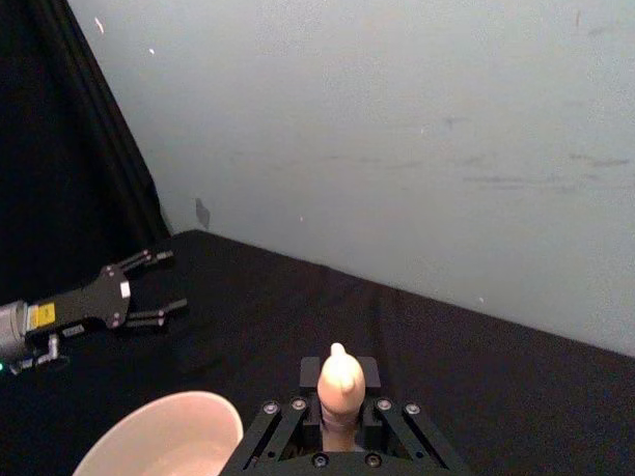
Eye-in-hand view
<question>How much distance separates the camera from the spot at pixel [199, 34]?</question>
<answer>60.7 centimetres</answer>
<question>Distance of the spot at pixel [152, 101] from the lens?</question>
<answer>81.4 centimetres</answer>
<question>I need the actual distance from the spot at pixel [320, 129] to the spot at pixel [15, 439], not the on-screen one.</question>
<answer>49.9 centimetres</answer>
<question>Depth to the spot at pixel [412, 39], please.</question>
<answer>38.1 centimetres</answer>
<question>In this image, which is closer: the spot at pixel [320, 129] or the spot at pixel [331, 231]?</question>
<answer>The spot at pixel [320, 129]</answer>
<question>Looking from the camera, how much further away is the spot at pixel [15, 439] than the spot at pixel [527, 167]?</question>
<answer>8.8 centimetres</answer>
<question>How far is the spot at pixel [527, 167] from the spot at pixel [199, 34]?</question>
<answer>50.0 centimetres</answer>
